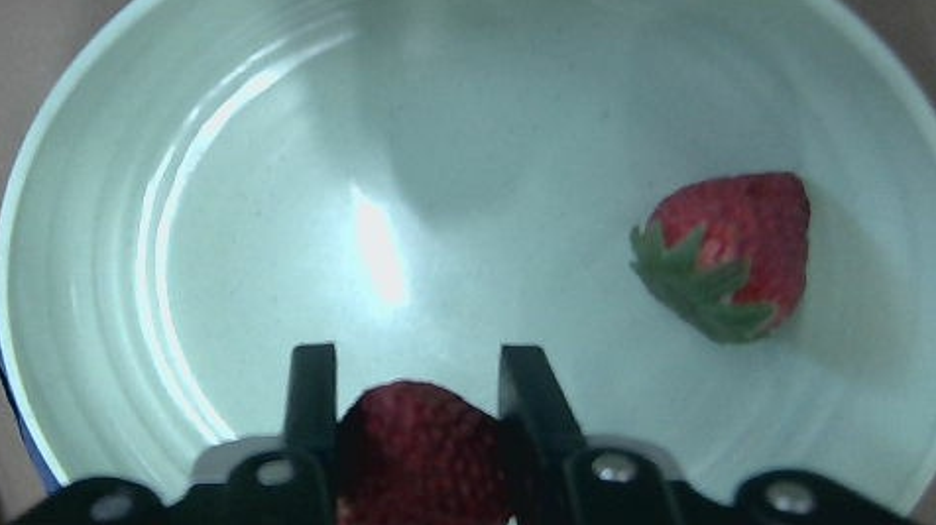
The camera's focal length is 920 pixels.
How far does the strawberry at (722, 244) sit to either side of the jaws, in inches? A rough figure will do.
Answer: right by 2
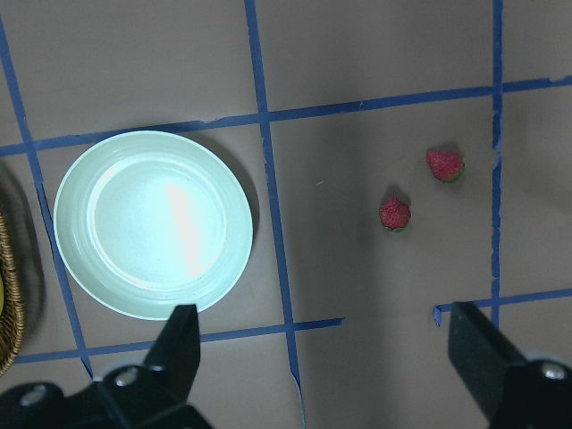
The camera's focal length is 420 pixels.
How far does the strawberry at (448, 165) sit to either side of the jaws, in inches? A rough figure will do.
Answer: right by 5
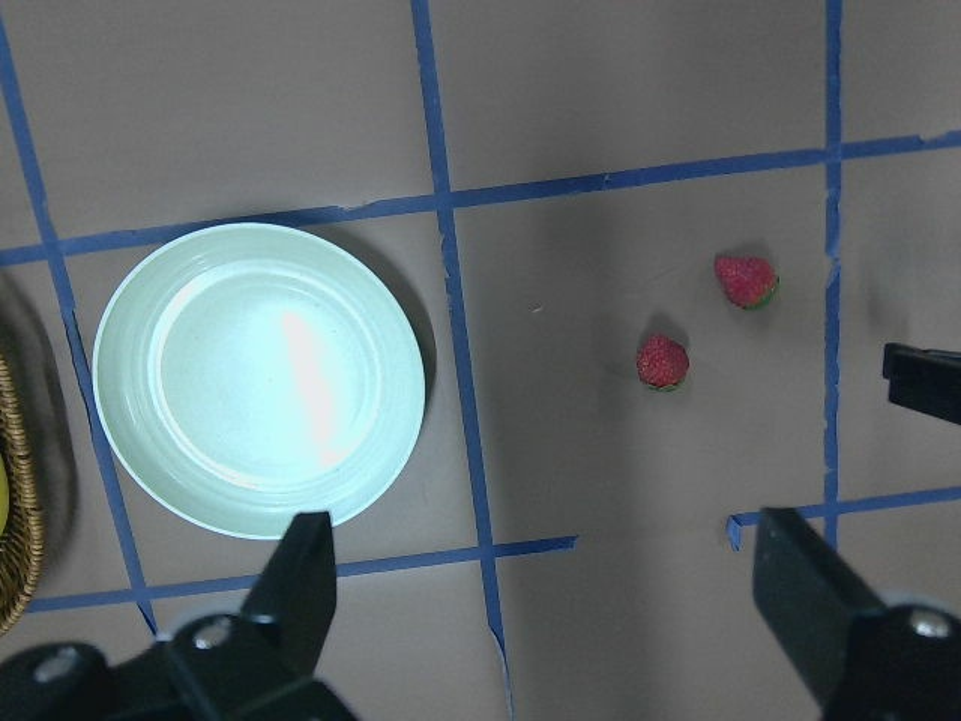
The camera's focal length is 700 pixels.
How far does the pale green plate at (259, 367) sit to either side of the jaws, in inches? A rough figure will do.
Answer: left by 6
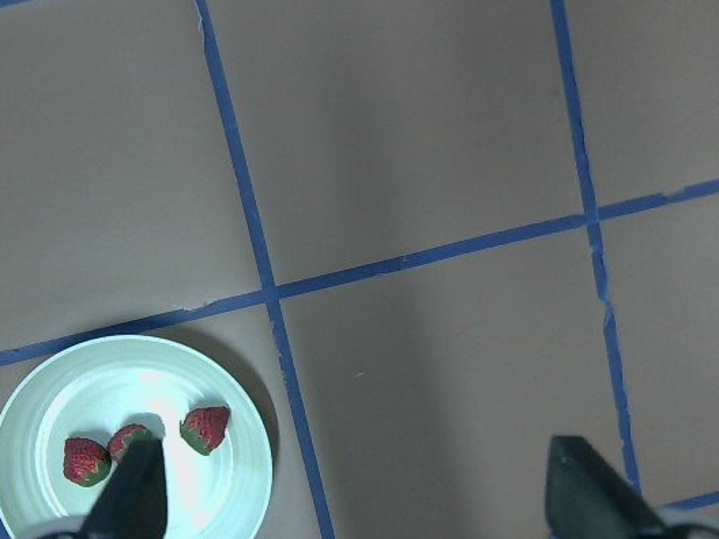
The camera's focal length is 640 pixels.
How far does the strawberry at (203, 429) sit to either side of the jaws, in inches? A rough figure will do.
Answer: left by 4
